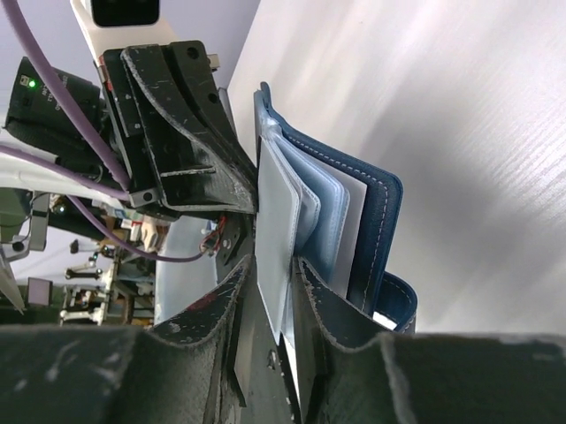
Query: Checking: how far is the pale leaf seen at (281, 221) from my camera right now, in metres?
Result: about 0.142 m
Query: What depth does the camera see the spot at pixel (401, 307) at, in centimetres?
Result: about 14.0 cm
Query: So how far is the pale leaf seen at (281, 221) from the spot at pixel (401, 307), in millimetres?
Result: about 60 mm
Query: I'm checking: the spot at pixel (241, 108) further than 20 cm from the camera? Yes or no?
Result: yes
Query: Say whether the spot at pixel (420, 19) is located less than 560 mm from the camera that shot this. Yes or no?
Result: yes
